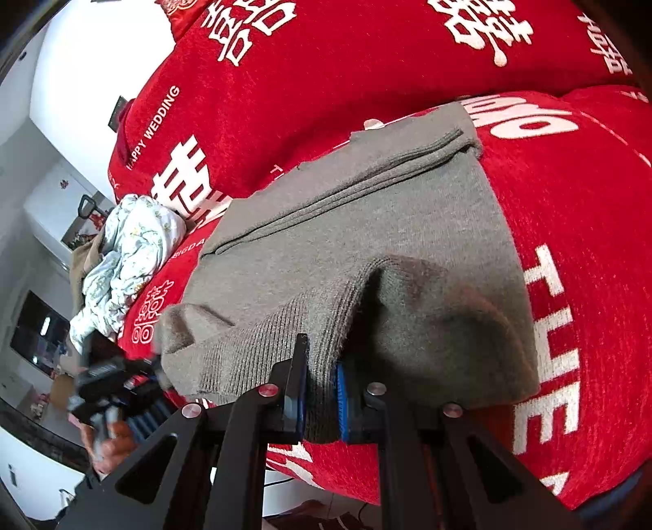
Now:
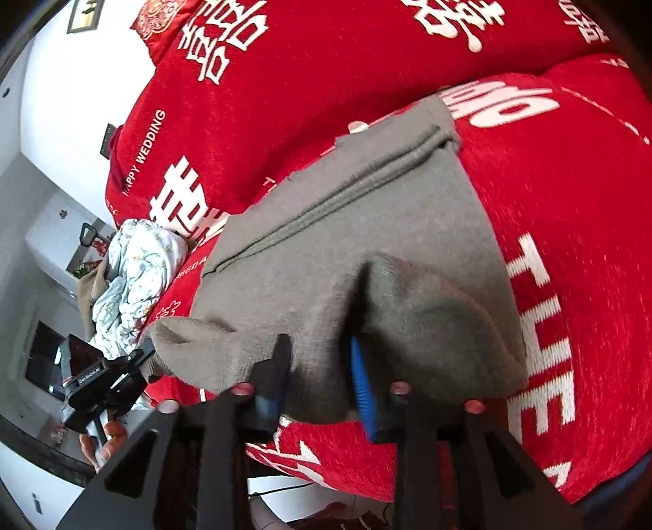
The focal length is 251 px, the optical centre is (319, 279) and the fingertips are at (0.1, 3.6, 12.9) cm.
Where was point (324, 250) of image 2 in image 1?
[335, 240]
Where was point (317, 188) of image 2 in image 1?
[330, 179]
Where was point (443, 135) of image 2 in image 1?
[466, 140]
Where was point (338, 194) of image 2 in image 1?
[354, 186]
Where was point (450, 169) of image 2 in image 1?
[472, 173]
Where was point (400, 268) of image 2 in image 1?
[417, 267]
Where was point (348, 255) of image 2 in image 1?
[360, 247]
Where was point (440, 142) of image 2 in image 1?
[462, 146]
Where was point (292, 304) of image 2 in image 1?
[296, 293]
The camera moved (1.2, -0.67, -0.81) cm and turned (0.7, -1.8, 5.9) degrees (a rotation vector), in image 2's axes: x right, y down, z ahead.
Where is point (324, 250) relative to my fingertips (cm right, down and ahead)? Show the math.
In image 1: (335, 240)
Lens distortion: small
With the camera's turn undone = (335, 240) rotated by (-0.7, 1.8, -5.9) degrees = (339, 241)
Parallax in x = 339 − 324 = 15 px
Pixels from centre = 339 − 319 = 20 px
Depth = (focal length × move right − pixels from centre × move ahead) ÷ parallax = (251 × 1.2 − 20 × (-0.81)) ÷ 15 = (301.2 − (-16.2)) ÷ 15 = 317.4 ÷ 15 = 21.2 cm
Right of the camera = (x − centre x) × depth ÷ focal length = (324 − 319) × 21.2 ÷ 251 = 0.4 cm
Down from the camera = (y − centre y) × depth ÷ focal length = (250 − 279) × 21.2 ÷ 251 = -2.4 cm
Offset = (right, down, depth) − fingertips = (0.4, -2.4, 21.2) − (0.1, 3.6, 12.9) = (0.3, -6.0, 8.3) cm
Between the fingers? no
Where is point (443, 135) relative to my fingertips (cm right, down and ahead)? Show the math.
In image 1: (466, 140)
Lens distortion: too large to triangulate
Estimated depth ≈ 16.6 cm
Right of the camera ≈ 10.3 cm
Down from the camera ≈ -12.1 cm
Offset = (right, down, depth) − fingertips = (10.3, -12.1, 16.6) − (0.1, 3.6, 12.9) = (10.2, -15.7, 3.7) cm
Between the fingers? no
